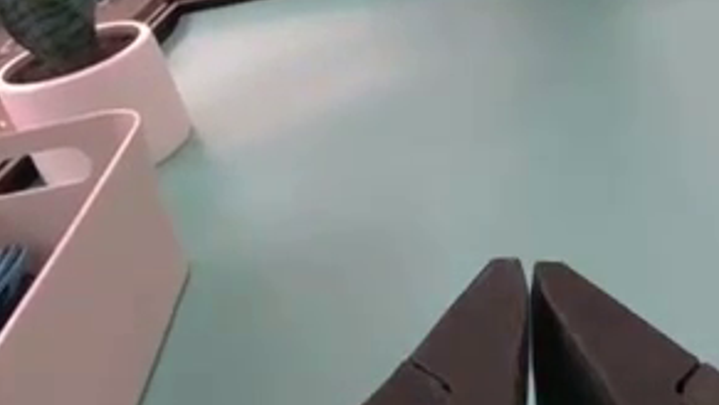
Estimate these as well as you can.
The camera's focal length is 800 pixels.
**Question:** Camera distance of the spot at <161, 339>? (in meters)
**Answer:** Close to 0.432 m.

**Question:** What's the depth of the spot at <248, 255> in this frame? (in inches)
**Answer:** About 19.1 in from the camera.

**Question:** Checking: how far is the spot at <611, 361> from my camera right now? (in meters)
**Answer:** It's roughly 0.074 m from the lens.

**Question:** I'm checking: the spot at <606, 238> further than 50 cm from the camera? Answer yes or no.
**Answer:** No.

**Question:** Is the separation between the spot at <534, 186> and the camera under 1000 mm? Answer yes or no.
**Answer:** Yes.

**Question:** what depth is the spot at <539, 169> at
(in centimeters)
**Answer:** It's 47.5 cm away.

